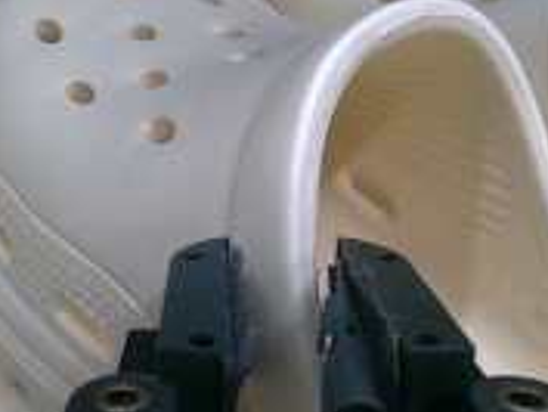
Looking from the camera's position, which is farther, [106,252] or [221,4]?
[221,4]

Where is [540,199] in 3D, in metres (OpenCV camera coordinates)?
(0.048, -0.001, 0.127)

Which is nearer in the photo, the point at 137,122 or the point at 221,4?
the point at 137,122

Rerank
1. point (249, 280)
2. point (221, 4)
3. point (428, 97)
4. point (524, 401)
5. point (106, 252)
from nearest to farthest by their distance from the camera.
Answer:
point (524, 401) → point (249, 280) → point (106, 252) → point (428, 97) → point (221, 4)

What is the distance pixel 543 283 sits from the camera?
135 mm

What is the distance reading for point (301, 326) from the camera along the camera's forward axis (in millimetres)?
91

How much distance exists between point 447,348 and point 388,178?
10.0 centimetres

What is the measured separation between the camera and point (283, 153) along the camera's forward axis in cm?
9.5

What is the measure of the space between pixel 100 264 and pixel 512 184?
0.258ft

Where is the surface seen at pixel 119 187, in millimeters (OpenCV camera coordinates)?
(-29, -3, 123)

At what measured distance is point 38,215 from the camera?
0.427 ft

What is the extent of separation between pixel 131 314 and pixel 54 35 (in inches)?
3.31

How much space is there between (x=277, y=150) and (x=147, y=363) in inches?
1.39

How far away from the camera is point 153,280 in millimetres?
110

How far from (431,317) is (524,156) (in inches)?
2.22

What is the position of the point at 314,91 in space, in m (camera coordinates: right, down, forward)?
(0.006, -0.016, 0.099)

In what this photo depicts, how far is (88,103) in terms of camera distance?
145 millimetres

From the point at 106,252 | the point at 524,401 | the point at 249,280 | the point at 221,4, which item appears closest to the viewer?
the point at 524,401

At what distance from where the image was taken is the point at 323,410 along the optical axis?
3.02 inches

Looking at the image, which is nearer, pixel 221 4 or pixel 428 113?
pixel 428 113

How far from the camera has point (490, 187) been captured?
138mm

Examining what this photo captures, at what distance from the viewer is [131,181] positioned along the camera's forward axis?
12.3cm

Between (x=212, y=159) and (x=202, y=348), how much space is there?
4.4 cm
